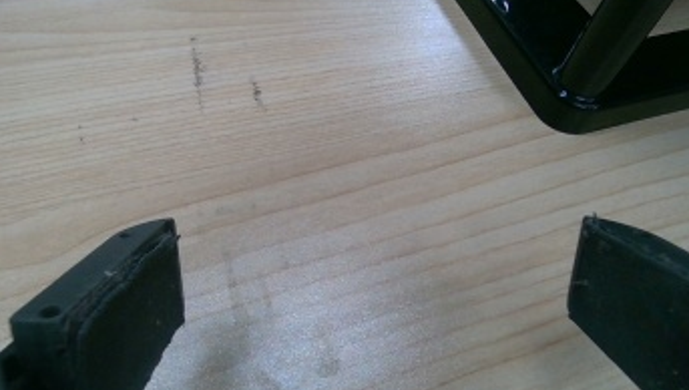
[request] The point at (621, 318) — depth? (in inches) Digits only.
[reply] 2.9
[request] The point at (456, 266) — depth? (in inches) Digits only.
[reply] 5.1
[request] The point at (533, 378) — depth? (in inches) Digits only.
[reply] 4.5
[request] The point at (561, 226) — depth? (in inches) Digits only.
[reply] 5.5
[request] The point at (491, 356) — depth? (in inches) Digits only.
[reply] 4.6
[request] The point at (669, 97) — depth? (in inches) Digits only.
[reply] 6.3
